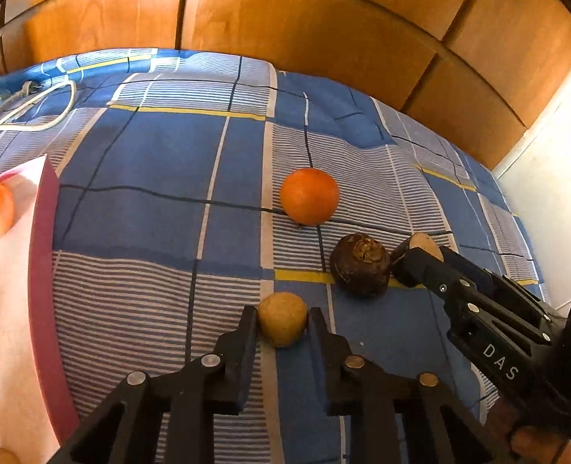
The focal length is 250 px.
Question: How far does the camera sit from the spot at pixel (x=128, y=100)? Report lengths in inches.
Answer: 7.5 inches

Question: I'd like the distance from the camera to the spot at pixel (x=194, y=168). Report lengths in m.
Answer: 0.168 metres

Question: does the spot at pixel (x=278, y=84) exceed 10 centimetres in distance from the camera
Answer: yes

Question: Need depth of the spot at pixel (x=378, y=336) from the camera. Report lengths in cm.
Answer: 13.6 centimetres

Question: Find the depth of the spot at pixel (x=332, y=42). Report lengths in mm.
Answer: 277 millimetres

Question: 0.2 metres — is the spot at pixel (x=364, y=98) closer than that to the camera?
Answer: no

